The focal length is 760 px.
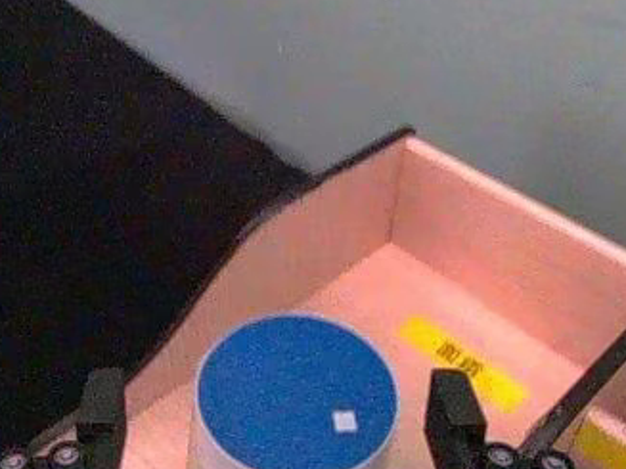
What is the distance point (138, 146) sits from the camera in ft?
1.708

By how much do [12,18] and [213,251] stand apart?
0.375 m

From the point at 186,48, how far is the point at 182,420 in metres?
0.373

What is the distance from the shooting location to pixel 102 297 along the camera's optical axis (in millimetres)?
413

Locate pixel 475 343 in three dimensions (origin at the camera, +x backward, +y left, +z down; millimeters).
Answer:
(-293, -60, 40)

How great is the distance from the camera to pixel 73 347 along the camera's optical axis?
0.386 m

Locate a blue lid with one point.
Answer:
(293, 397)

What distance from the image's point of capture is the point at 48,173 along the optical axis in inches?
19.36

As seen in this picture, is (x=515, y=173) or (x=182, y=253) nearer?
(x=515, y=173)

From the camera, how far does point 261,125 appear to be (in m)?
0.533

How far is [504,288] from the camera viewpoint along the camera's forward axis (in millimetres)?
295

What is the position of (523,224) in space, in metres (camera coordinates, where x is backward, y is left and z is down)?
(-0.274, -0.073, -0.004)

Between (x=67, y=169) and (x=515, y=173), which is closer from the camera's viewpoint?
(x=515, y=173)

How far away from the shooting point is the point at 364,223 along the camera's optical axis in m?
0.309

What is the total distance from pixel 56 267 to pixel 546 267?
27.5cm

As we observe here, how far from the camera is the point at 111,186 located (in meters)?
0.485

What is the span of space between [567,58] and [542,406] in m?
0.147

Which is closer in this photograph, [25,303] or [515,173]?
[515,173]
